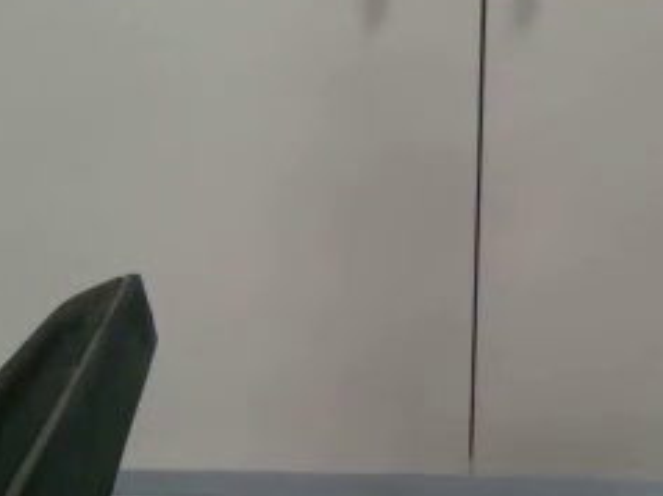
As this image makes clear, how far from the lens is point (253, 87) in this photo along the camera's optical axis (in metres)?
0.542

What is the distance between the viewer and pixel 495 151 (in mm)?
546

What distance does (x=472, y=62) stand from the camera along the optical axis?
513mm

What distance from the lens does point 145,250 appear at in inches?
24.78

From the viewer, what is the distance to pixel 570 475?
73.1cm

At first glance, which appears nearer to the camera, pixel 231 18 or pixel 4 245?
pixel 231 18

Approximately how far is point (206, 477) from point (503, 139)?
18.79 inches

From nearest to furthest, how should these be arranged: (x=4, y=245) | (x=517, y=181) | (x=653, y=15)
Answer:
1. (x=653, y=15)
2. (x=517, y=181)
3. (x=4, y=245)

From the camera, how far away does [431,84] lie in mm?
525

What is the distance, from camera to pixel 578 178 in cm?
55.1

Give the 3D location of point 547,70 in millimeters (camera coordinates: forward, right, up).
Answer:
(509, 121, 99)

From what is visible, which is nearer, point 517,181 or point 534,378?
point 517,181

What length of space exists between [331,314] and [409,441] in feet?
0.492

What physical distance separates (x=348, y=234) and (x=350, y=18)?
0.148 meters

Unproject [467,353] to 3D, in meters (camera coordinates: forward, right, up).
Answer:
(0.656, 0.100, -0.077)

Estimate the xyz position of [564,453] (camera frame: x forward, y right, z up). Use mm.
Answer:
(714, 190, -166)

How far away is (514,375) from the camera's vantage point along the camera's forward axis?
665 millimetres

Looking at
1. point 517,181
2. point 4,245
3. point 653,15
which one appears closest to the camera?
point 653,15

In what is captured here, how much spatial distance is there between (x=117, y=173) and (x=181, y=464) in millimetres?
290

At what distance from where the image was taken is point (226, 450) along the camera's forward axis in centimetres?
75.4

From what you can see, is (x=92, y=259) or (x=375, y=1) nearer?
(x=375, y=1)

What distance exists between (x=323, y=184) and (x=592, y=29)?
0.186 meters

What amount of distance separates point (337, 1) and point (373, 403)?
32.3cm
